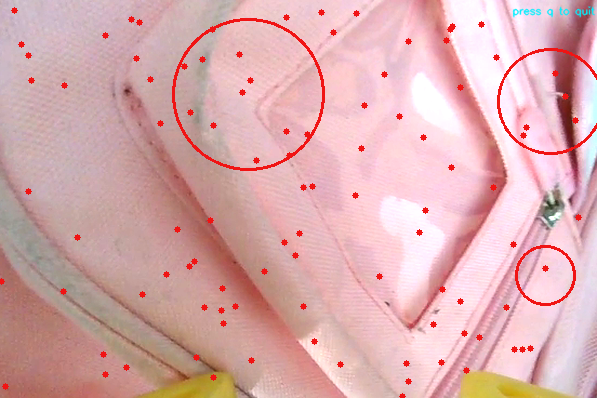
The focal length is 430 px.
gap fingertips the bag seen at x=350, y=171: 59 mm
